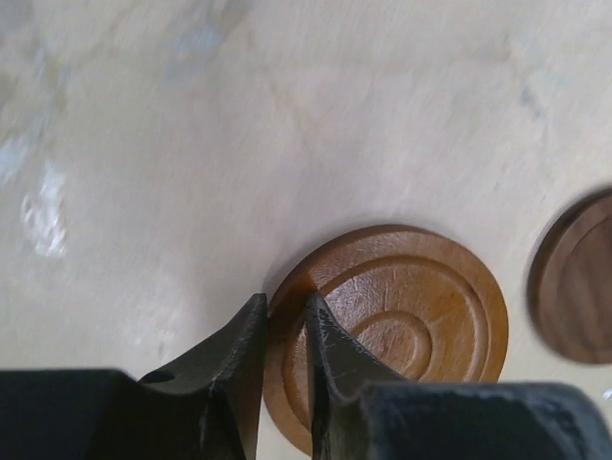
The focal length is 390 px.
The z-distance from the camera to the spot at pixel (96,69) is 5.0 in.
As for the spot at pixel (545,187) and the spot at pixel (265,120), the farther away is the spot at pixel (545,187).
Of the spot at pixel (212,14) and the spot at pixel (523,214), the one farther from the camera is the spot at pixel (523,214).
